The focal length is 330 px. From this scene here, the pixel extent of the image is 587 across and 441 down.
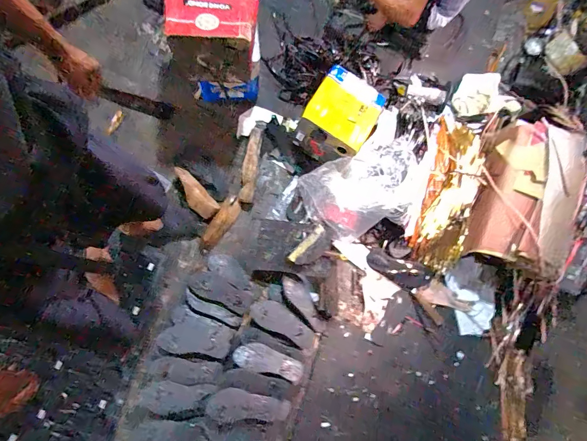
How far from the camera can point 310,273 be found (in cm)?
118.6

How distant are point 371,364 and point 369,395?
108 mm

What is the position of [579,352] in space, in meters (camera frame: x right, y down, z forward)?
(1.030, 0.476, 1.194)

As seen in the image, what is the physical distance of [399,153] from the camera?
1257 mm

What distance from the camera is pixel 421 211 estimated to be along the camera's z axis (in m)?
1.278

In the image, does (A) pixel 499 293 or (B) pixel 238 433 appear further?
(A) pixel 499 293

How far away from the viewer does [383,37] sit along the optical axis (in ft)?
4.919

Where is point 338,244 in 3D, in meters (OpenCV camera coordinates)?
(0.174, 0.094, 1.285)

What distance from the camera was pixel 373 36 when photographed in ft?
4.986

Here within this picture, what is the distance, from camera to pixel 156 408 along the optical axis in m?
1.100

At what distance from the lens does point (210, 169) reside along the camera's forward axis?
4.307 ft

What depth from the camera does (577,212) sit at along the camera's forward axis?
1.199 metres

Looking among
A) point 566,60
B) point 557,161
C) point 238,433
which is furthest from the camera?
point 566,60

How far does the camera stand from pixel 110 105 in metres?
1.313

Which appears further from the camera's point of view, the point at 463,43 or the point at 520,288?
the point at 463,43

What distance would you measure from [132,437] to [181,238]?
667 mm

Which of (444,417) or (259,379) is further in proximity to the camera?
(444,417)

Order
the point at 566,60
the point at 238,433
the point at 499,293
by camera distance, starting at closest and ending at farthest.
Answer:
the point at 238,433
the point at 499,293
the point at 566,60

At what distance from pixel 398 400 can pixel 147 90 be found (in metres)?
1.563

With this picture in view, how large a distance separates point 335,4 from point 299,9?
193 mm

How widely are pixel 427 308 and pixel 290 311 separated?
21.57 inches

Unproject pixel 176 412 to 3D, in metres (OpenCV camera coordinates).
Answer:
(-0.385, 0.634, 1.094)

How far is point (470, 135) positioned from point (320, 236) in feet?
2.574
